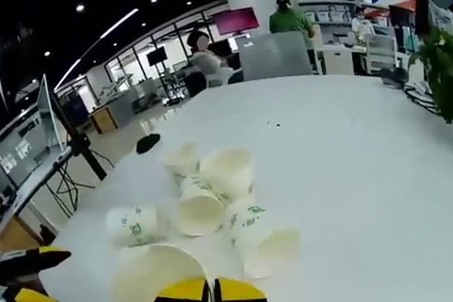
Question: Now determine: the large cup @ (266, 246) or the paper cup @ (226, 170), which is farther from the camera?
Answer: That would be the paper cup.

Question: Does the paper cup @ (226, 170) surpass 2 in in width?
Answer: yes

